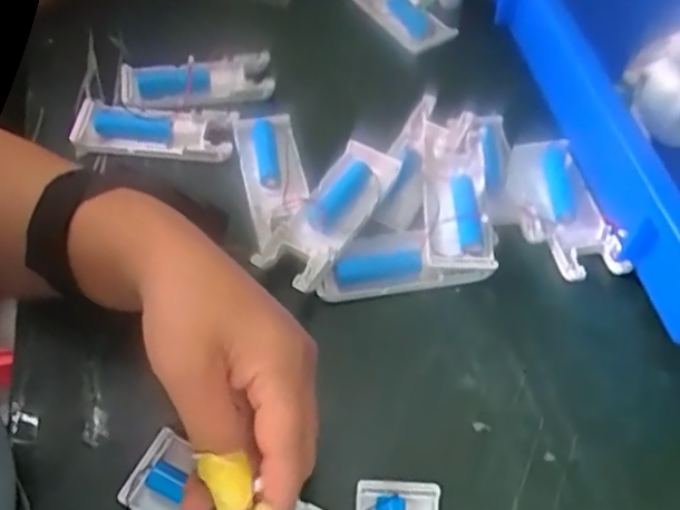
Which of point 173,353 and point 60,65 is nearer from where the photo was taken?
point 173,353

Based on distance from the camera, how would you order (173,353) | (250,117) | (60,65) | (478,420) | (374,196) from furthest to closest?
(60,65) > (250,117) > (374,196) > (478,420) > (173,353)

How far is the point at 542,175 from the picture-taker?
434 mm

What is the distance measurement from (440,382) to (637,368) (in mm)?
111

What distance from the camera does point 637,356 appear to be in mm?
376

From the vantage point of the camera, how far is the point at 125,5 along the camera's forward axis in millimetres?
540

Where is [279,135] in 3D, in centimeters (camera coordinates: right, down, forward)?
(-4.1, -8.1, 44.6)

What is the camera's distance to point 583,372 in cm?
36.6

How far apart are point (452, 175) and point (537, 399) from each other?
147mm

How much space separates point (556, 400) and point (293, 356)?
16.0 centimetres

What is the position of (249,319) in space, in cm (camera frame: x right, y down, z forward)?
(-3.8, 2.7, 27.9)

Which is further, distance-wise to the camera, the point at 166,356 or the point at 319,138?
the point at 319,138

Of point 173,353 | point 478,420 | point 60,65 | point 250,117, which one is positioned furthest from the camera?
point 60,65

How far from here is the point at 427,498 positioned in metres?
0.315

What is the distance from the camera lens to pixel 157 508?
313 millimetres

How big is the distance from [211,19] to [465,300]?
32.6 cm

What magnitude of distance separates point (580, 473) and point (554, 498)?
0.064 ft

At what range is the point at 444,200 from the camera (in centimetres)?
40.1

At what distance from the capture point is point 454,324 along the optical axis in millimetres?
387

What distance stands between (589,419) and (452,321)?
0.091 m

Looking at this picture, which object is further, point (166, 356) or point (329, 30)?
point (329, 30)

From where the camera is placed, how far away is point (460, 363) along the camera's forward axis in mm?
366

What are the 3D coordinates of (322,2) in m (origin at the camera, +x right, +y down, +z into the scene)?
(-0.014, -0.208, 0.545)
